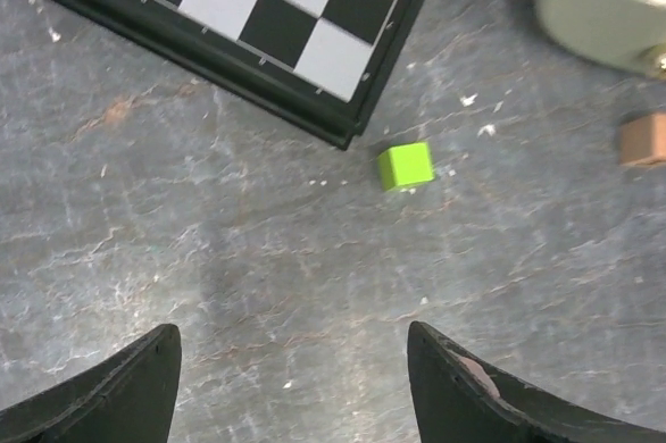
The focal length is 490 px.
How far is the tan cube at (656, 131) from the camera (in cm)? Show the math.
Actual size: about 3.5 cm
Opposite edges: (656, 113), (656, 165)
Size in the image = 165 - 113 = 52 px
Depth = focal length * actual size / size in the image = 490 * 3.5 / 52 = 33.0 cm
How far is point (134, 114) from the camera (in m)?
0.30
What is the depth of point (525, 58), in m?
0.34
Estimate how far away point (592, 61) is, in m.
0.35
